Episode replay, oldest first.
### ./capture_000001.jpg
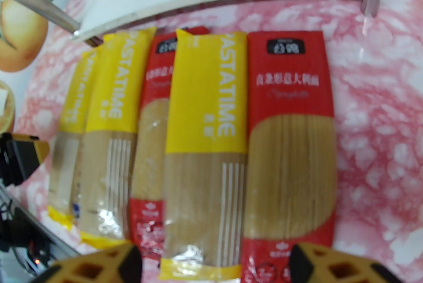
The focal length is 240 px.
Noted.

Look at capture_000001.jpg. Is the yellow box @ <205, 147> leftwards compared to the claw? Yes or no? yes
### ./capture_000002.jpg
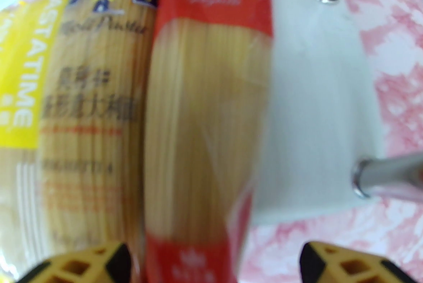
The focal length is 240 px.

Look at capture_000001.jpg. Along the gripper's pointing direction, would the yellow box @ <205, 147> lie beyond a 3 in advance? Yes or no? yes
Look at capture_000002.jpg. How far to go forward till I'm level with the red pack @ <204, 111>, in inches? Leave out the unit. 2
